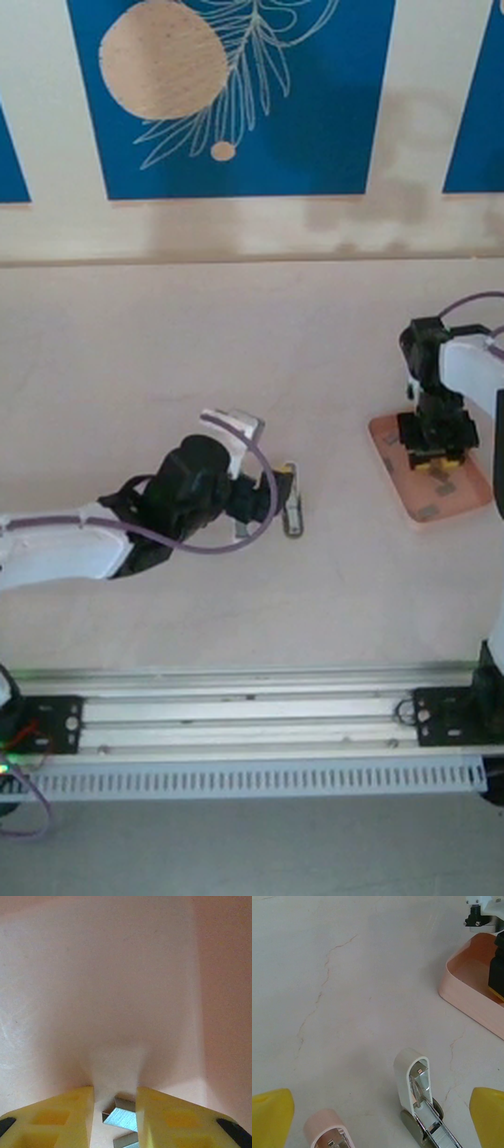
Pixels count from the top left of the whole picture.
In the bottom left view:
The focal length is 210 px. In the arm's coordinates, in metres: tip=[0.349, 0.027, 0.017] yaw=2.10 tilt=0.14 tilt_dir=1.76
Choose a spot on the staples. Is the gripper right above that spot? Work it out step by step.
Staples: at (121, 1119)
Going straight down, the gripper lands at: (114, 1094)
Offset right in the image ≈ 0.003 m
Offset up in the image ≈ -0.013 m
Image right, in the arm's axes = (cos(yaw), sin(yaw)) = (cos(2.10), sin(2.10)) = (-0.505, 0.863)
Image up, in the arm's axes = (-sin(yaw), cos(yaw)) = (-0.863, -0.505)
Move = offset right · image right + offset up · image up = 0.003 · (-0.505, 0.863) + (-0.013) · (-0.863, -0.505) = (0.010, 0.009) m
New position = tip + move = (0.349, 0.027) + (0.010, 0.009) = (0.359, 0.036) m
Distance to move = √(0.010² + 0.009²) = 0.013 m
Lined up (within 0.02 m)? 0.013 < 0.02, so yes
